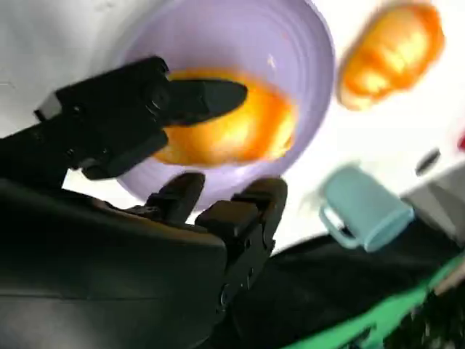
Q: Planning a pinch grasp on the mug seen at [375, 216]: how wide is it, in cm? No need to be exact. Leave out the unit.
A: 12
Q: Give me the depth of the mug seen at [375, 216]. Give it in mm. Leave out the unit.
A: 337
